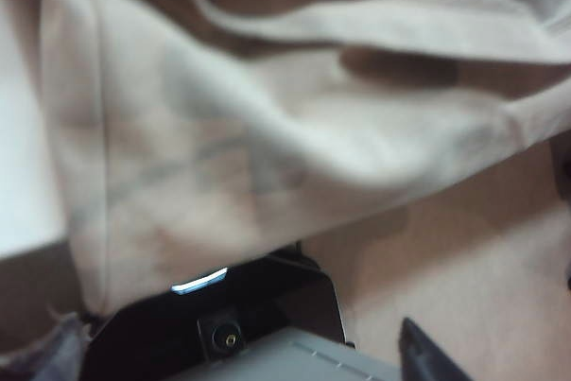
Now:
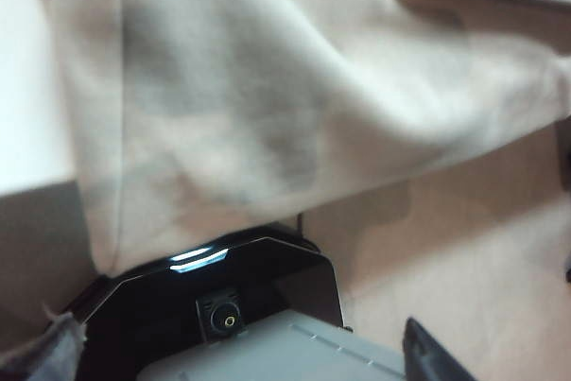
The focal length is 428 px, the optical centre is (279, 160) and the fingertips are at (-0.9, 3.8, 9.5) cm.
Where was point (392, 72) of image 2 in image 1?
[347, 128]
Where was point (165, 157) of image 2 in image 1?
[145, 217]
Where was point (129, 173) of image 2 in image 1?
[114, 232]
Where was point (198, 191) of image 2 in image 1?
[176, 242]
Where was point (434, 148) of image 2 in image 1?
[389, 191]
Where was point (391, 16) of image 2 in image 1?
[342, 84]
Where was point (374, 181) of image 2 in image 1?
[337, 221]
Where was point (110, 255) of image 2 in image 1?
[100, 301]
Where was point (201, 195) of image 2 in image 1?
[179, 244]
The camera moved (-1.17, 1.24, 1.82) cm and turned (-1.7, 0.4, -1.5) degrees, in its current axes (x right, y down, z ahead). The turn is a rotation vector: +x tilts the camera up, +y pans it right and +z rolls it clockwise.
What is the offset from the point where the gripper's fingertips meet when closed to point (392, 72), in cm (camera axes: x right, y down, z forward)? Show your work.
Same point in image 1: (347, 128)
Lens distortion: small
Without the rotation = (347, 128) rotated by (1.7, -0.4, 1.5) degrees = (345, 117)
Disparity in x = 345 - 392 = -47 px
Pixels from centre = 345 - 279 = 66 px
Depth = (focal length * move right - pixels from centre * move ahead) / disparity = (428 * (-1.17) - 66 * 1.82) / (-47) = (-500.76 - 120.12) / (-47) = -620.88 / (-47) = 13.2 cm
Right of the camera = (x - centre x) * depth / focal length = (392 - 279) * 13.2 / 428 = 3.5 cm
Down from the camera = (y - centre y) * depth / focal length = (72 - 160) * 13.2 / 428 = -2.7 cm
Offset = (right, down, depth) - fingertips = (3.5, -2.7, 13.2) - (-0.9, 3.8, 9.5) = (4.4, -6.5, 3.7) cm
Between the fingers? no
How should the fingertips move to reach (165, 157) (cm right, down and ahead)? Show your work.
Same point in image 1: (145, 217)
Lens distortion: small
Without the rotation = (145, 217) rotated by (1.7, -0.4, 1.5) degrees = (141, 201)
Disparity in y = 201 - 157 = 44 px
Pixels from centre = 201 - 160 = 41 px
Depth = (focal length * move down - pixels from centre * move ahead) / disparity = (428 * 1.24 - 41 * 1.82) / 44 = (530.72 - 74.62) / 44 = 456.1 / 44 = 10.4 cm
Right of the camera = (x - centre x) * depth / focal length = (165 - 279) * 10.4 / 428 = -2.8 cm
Down from the camera = (y - centre y) * depth / focal length = (157 - 160) * 10.4 / 428 = -0.1 cm
Offset = (right, down, depth) - fingertips = (-2.8, -0.1, 10.4) - (-0.9, 3.8, 9.5) = (-1.9, -3.9, 0.9) cm
Between the fingers? no
